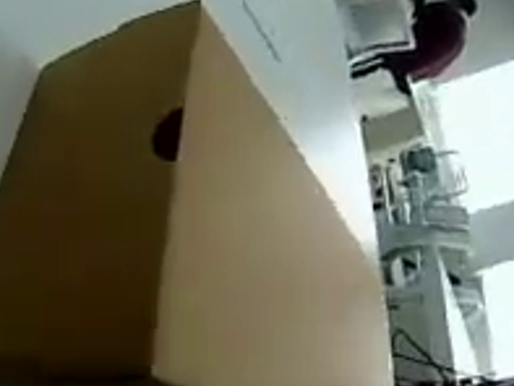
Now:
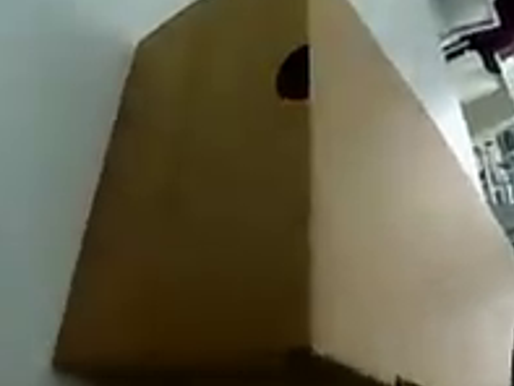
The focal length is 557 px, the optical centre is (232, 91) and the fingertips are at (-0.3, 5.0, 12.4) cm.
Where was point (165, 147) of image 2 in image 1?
[53, 175]
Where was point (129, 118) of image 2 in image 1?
[26, 141]
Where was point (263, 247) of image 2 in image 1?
[123, 280]
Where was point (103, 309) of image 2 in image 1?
out of view
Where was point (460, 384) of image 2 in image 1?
out of view
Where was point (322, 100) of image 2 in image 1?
[188, 160]
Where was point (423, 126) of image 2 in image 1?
[296, 175]
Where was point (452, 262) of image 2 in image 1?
[302, 295]
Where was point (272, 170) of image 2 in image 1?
[138, 216]
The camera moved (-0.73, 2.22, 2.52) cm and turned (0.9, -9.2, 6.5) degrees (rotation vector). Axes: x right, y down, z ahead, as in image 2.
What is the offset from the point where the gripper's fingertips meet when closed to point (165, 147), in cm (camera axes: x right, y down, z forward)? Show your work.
Same point in image 1: (53, 175)
Lens distortion: too large to triangulate
Depth ≈ 18.5 cm
Right of the camera = (x - centre x) * depth / focal length = (165 - 232) * 18.5 / 557 = -2.2 cm
Down from the camera = (y - centre y) * depth / focal length = (147 - 91) * 18.5 / 557 = 1.9 cm
From the fingertips = (right, down, depth) - fingertips = (-2.2, 1.9, 18.5) - (-0.3, 5.0, 12.4) = (-1.9, -3.1, 6.1) cm
If I closed now, would that point be between the fingertips? no
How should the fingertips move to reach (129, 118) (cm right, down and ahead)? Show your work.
Same point in image 1: (26, 141)
Lens distortion: large, but it has little effect on this depth
Without the rotation = (26, 141) rotated by (-0.9, 9.2, -6.5) degrees = (129, 165)
Parallax in y = 165 - 118 = 47 px
Pixels from centre = 165 - 91 = 74 px
Depth = (focal length * move down - pixels from centre * move ahead) / parallax = (557 * 2.22 - 74 * 2.52) / 47 = (1236.54 - 186.48) / 47 = 1050.06 / 47 = 22.3 cm
Right of the camera = (x - centre x) * depth / focal length = (129 - 232) * 22.3 / 557 = -4.1 cm
Down from the camera = (y - centre y) * depth / focal length = (118 - 91) * 22.3 / 557 = 1.1 cm
From the fingertips = (right, down, depth) - fingertips = (-4.1, 1.1, 22.3) - (-0.3, 5.0, 12.4) = (-3.8, -3.9, 9.9) cm
If I closed now, would that point be between the fingertips? no
